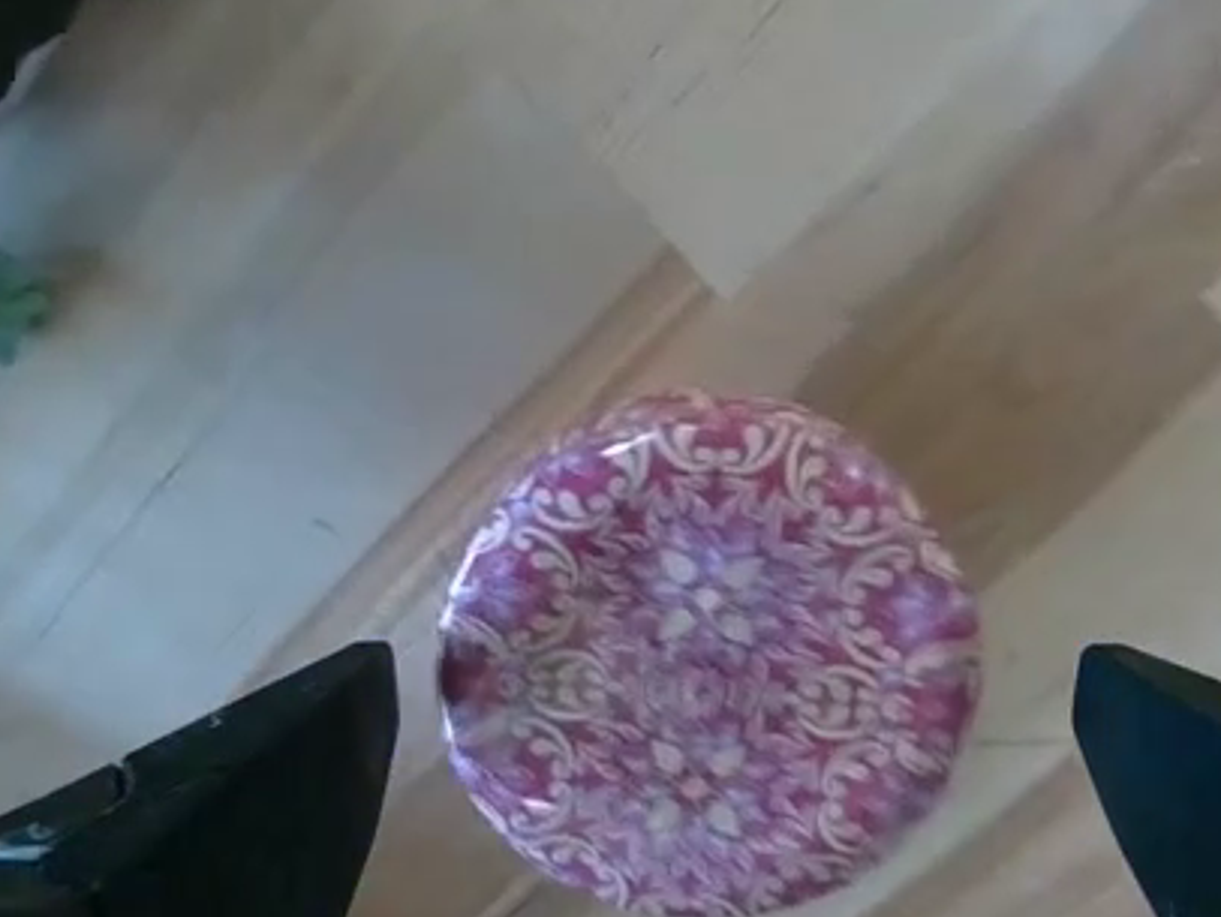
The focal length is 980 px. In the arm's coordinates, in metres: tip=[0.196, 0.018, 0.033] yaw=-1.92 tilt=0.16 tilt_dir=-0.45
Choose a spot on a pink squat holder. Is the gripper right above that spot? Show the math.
Pink squat holder: at (711, 653)
Spot straight below the gripper: (736, 701)
Error right in the image ≈ -0.003 m
Error up in the image ≈ 0.006 m
Image right, in the arm's axes = (cos(yaw), sin(yaw)) = (cos(-1.92), sin(-1.92)) = (-0.342, -0.940)
Image up, in the arm's axes = (-sin(yaw), cos(yaw)) = (0.940, -0.342)
Move = error right · image right + error up · image up = -0.003 · (-0.342, -0.940) + 0.006 · (0.940, -0.342) = (0.007, 0.001) m
New position = tip + move = (0.196, 0.018) + (0.007, 0.001) = (0.203, 0.019) m
Length of the move = √(0.007² + 0.001²) = 0.007 m
Lined up (within 0.02 m)? 0.007 < 0.02, so yes
